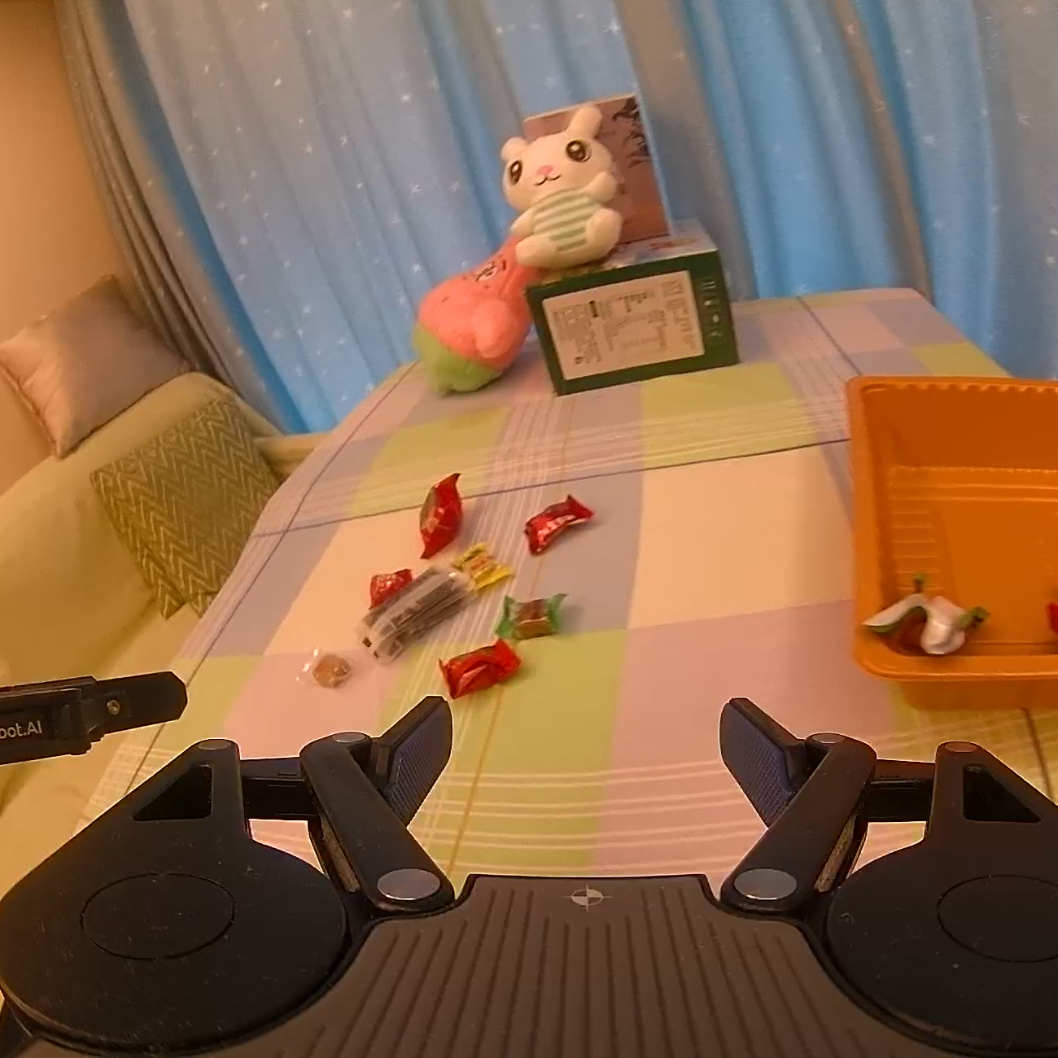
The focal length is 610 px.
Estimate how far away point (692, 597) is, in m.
0.375
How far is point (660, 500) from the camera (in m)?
0.461
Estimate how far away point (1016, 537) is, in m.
0.331
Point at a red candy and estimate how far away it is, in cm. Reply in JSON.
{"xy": [440, 516], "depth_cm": 46.2}
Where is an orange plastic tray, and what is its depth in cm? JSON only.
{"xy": [987, 487], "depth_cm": 37.1}
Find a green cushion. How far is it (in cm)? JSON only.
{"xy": [187, 497], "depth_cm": 112.0}
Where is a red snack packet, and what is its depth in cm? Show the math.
Pixel: (548, 523)
Endpoints: (528, 540), (580, 504)
Span in pixels = sqrt((580 - 528)^2 + (540 - 504)^2) = 63 px
Real span ≈ 4.8 cm
Distance = focal length * real span / span in pixels = 610 * 4.8 / 63 = 46.5 cm
